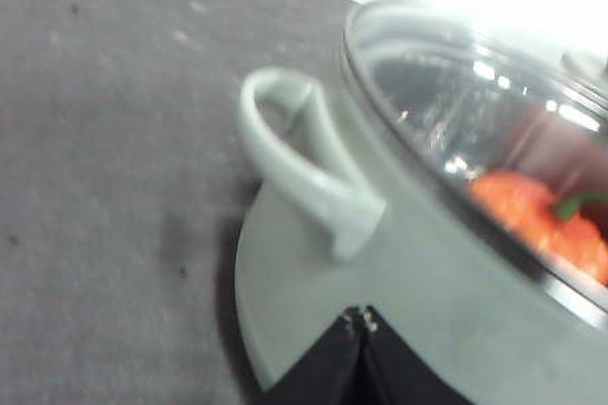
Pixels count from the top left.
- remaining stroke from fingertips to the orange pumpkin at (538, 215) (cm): 15.9
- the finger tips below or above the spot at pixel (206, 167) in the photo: below
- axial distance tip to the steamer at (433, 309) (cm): 4.6
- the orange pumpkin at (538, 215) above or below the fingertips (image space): above
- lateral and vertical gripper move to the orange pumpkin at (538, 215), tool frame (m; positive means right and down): +0.085, +0.037
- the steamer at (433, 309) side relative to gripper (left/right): right
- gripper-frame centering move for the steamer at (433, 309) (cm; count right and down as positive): +2.2, +2.3
